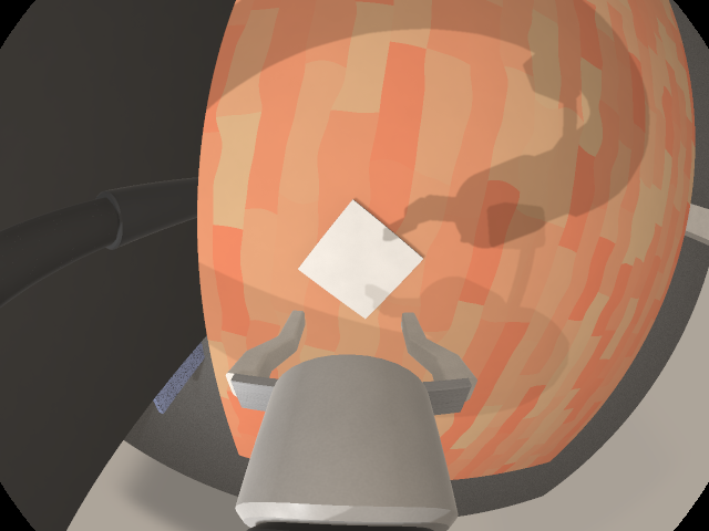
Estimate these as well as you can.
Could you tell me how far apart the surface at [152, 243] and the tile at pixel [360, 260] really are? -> 0.566 m
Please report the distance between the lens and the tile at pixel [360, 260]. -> 0.267 m
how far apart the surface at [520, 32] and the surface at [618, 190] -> 0.248 m
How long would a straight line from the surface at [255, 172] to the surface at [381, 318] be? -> 0.214 m
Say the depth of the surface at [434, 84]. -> 0.204 m
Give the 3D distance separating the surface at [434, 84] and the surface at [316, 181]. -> 0.158 m
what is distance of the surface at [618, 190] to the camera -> 0.215 m
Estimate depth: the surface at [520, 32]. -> 0.166 m
